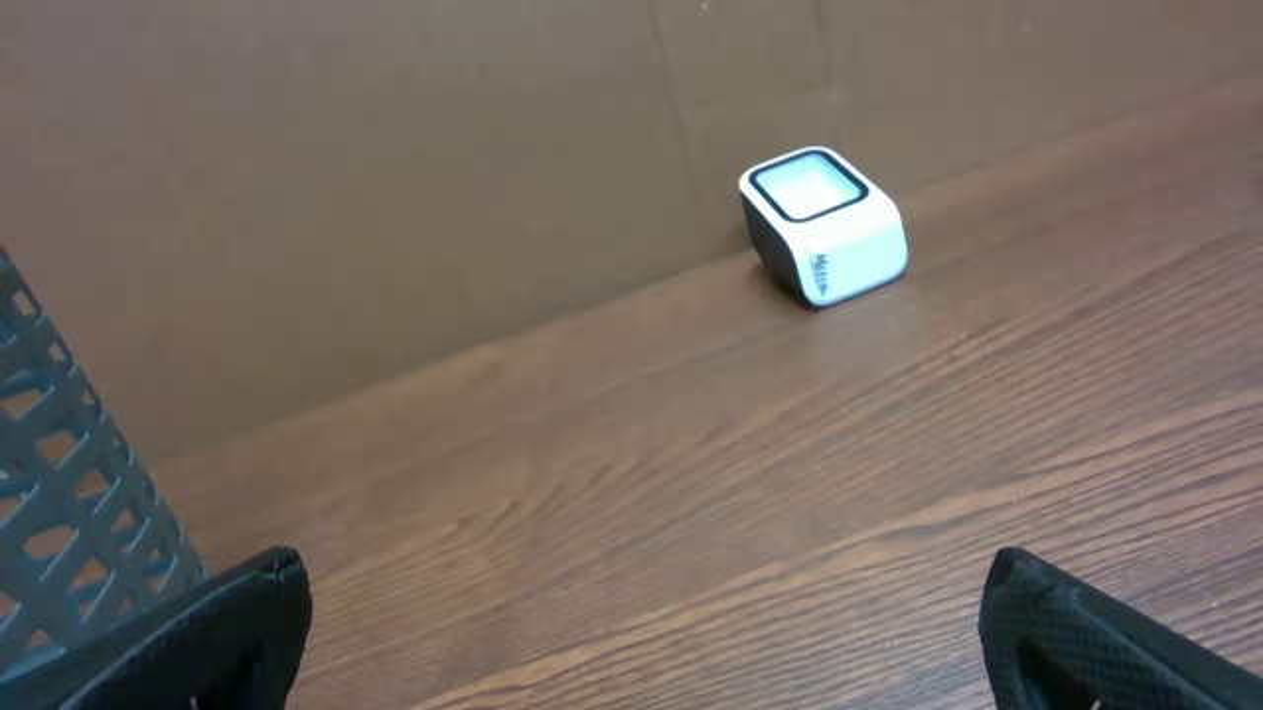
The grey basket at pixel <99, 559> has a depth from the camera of 250 millimeters.
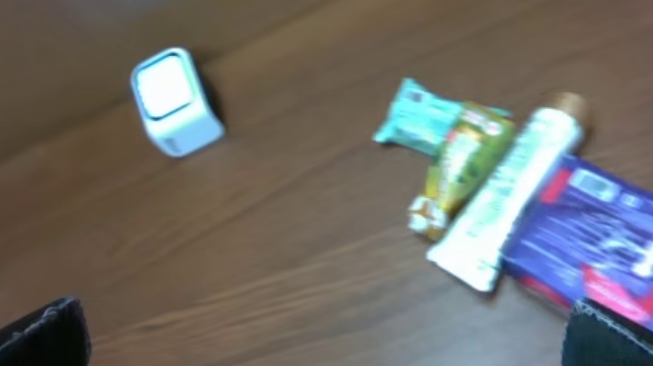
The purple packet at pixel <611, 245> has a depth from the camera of 390 millimeters.
